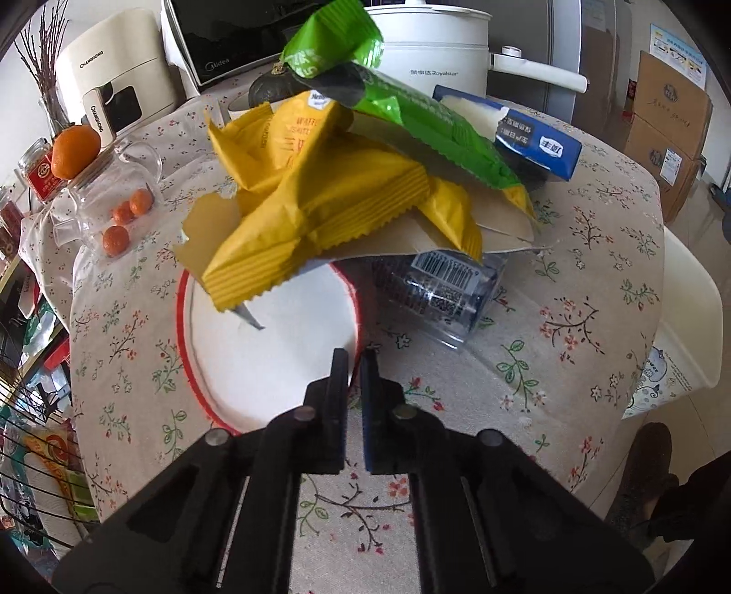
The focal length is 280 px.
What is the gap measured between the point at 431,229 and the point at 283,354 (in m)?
0.09

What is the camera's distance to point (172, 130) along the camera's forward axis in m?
0.36

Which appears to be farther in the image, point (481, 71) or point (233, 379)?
point (481, 71)

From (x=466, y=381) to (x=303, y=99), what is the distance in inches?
6.08

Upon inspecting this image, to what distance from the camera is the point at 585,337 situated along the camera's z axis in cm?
13.4

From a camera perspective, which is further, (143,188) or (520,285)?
(143,188)

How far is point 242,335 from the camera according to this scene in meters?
0.14

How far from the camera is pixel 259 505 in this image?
0.04 metres

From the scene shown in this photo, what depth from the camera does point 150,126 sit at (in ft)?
1.10

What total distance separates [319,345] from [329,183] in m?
0.08

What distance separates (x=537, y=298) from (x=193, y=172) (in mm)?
461

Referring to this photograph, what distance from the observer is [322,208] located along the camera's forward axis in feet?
0.23

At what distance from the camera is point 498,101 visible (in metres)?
0.39

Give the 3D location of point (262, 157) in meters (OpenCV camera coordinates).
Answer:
(-0.039, -0.056, 0.107)

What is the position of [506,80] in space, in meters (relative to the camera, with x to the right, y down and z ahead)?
(0.357, -0.483, 0.449)

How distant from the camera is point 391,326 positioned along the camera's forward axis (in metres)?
0.17

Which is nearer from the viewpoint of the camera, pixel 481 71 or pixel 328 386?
pixel 328 386

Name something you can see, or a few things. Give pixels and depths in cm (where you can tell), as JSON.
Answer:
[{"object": "barcode", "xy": [445, 269], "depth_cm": 11.5}, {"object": "blue box", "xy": [535, 142], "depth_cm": 10.8}, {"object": "glass jug", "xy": [114, 201]}, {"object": "green wrapper", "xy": [411, 124], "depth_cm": 7.1}]
